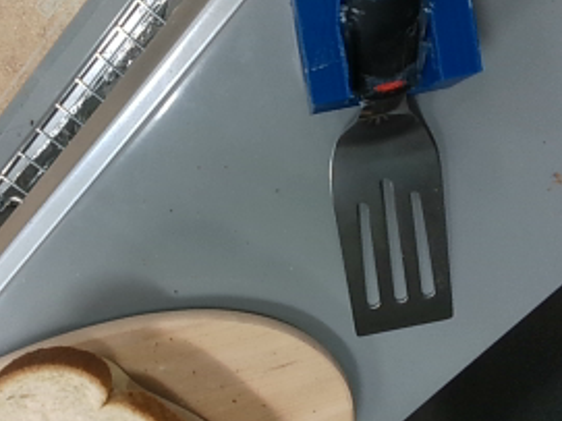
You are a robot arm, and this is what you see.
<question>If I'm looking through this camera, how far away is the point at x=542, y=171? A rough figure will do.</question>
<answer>10 inches</answer>
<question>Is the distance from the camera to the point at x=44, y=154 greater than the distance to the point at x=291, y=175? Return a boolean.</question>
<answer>True</answer>
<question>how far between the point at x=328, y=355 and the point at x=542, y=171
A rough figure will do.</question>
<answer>4 inches</answer>
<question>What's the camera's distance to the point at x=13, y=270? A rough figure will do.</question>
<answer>10 inches</answer>
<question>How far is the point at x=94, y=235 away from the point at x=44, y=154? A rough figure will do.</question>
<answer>6 inches</answer>
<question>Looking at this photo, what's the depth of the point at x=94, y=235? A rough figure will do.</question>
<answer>10 inches</answer>
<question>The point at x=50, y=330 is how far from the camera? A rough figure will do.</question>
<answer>10 inches</answer>
